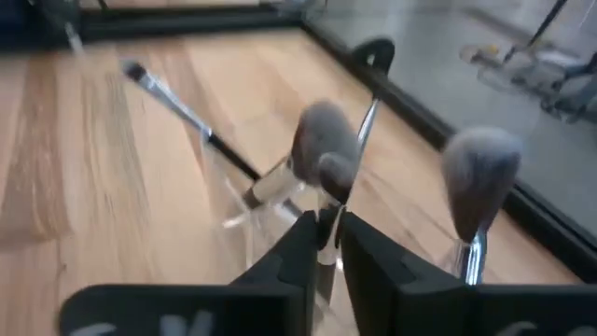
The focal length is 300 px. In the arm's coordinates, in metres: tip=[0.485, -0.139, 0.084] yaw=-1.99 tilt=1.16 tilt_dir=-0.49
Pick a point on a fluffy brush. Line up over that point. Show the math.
Fluffy brush: at (322, 140)
Spot straight below the gripper: (328, 220)
Gap right in the image ≈ -0.007 m
Gap up in the image ≈ 0.013 m
Image right, in the arm's axes = (cos(yaw), sin(yaw)) = (cos(-1.99), sin(-1.99)) = (-0.407, -0.913)
Image up, in the arm's axes = (-sin(yaw), cos(yaw)) = (0.913, -0.407)
Move = gap right × image right + gap up × image up = -0.007 × (-0.407, -0.913) + 0.013 × (0.913, -0.407) = (0.015, 0.001) m
Target = tip + move = (0.485, -0.139) + (0.015, 0.001) = (0.500, -0.138) m
Distance to move = √(0.015² + 0.001²) = 0.015 m
Lined up to begin with (within 0.02 m)? 0.015 < 0.02, so yes
